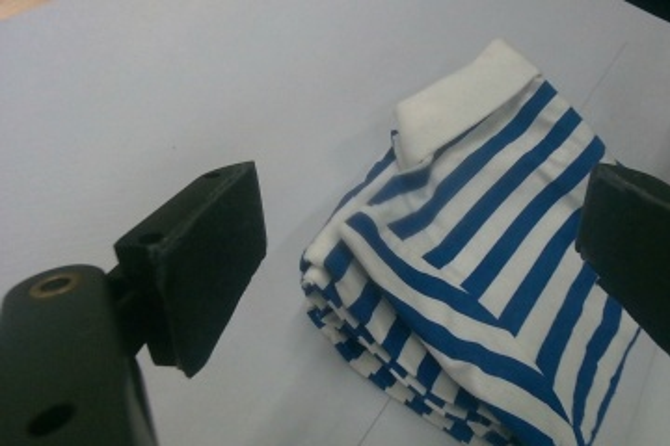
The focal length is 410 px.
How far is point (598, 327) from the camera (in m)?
0.169
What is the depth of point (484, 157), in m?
0.194
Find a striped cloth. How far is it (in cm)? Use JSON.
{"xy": [462, 307], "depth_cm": 15.6}
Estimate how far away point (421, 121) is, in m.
0.186
